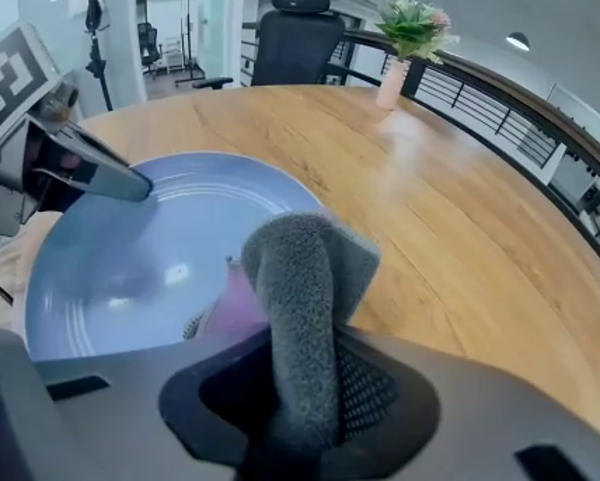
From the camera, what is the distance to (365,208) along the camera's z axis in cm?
23.3

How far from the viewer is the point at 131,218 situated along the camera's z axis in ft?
0.575

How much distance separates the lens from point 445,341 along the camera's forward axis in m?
0.152

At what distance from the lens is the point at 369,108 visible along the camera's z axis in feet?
1.510

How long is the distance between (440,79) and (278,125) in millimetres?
5602

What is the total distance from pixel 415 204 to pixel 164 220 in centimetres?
29.0

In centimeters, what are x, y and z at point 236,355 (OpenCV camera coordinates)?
(-2.3, 4.2, 7.2)

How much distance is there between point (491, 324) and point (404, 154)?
0.293 metres

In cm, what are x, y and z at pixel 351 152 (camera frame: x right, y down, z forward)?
(8.0, -13.8, 30.5)

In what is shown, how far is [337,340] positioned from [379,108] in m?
0.586

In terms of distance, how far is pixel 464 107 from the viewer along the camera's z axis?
366.7cm

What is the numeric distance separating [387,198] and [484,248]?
0.148 metres

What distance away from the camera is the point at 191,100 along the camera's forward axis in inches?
14.68

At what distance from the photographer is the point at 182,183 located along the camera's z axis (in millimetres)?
202

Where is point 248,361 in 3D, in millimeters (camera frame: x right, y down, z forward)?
(-20, 46, 75)

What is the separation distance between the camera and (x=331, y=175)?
26.0 cm

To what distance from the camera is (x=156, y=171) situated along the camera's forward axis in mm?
189

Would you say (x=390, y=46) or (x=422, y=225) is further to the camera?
(x=390, y=46)

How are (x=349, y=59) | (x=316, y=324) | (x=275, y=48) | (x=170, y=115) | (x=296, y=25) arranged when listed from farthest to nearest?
(x=349, y=59) > (x=275, y=48) > (x=296, y=25) > (x=170, y=115) > (x=316, y=324)

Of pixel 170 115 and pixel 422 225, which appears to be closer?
pixel 422 225

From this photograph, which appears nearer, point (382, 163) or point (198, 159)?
point (198, 159)

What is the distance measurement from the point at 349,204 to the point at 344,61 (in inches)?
264.54

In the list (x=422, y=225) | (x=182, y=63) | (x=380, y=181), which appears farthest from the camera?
(x=182, y=63)
